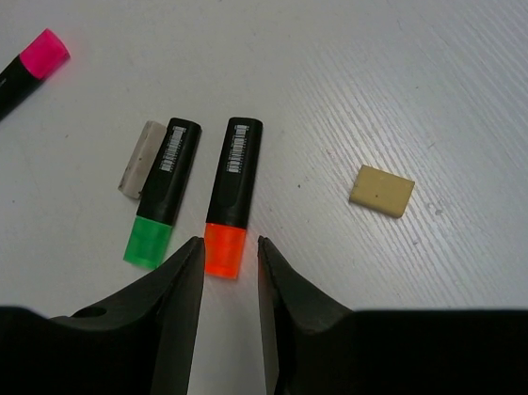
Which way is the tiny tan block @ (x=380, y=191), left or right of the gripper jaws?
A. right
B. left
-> A
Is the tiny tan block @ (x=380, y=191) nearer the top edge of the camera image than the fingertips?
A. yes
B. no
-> A
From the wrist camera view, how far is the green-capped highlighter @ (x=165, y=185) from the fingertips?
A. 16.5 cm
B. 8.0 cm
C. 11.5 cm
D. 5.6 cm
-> C
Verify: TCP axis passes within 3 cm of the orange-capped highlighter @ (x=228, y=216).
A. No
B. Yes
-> A
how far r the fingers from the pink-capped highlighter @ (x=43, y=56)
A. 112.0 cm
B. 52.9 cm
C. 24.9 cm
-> C
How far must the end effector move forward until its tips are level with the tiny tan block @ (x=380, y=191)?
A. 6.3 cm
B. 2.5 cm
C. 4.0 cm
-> A
